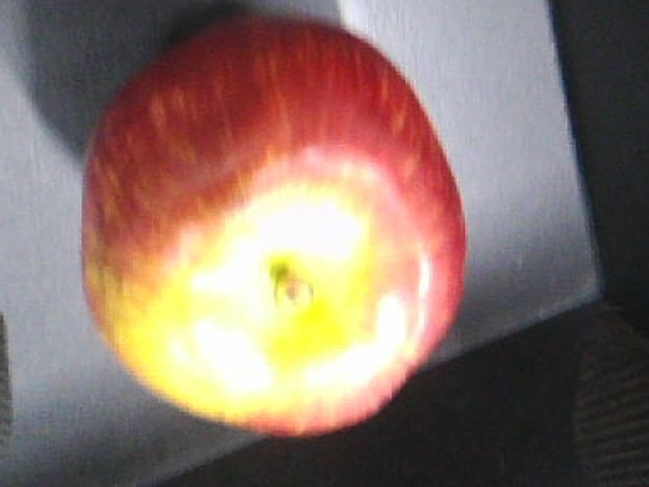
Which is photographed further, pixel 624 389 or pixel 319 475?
pixel 319 475

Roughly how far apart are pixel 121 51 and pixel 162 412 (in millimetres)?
107

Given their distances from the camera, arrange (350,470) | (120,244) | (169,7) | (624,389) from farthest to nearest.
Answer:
1. (350,470)
2. (169,7)
3. (120,244)
4. (624,389)

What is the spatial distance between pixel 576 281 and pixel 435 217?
0.410 ft

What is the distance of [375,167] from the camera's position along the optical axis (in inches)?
5.16

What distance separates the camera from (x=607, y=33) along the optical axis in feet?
0.63

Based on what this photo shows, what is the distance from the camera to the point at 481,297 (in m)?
0.25

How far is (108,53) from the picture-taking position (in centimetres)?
18.8

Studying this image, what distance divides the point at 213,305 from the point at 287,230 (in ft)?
0.06

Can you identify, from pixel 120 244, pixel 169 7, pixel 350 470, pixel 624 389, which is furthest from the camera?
pixel 350 470

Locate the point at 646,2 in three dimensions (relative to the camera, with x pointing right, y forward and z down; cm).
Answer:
(6.7, 17.5, -5.0)

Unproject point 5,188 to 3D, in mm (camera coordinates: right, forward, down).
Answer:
(-76, 200, -13)

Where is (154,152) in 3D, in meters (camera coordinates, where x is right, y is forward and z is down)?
(-0.027, 0.134, -0.015)

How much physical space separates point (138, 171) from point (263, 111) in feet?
0.08

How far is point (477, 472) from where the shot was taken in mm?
224

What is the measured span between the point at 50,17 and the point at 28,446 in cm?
11.9

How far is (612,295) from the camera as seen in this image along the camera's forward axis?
248 millimetres

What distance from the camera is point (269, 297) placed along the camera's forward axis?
5.34 inches

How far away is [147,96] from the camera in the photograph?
141 millimetres

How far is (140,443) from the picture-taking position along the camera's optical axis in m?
0.25

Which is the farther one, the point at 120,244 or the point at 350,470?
the point at 350,470

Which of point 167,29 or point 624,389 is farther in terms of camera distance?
point 167,29

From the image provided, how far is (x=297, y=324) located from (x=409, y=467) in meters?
0.10
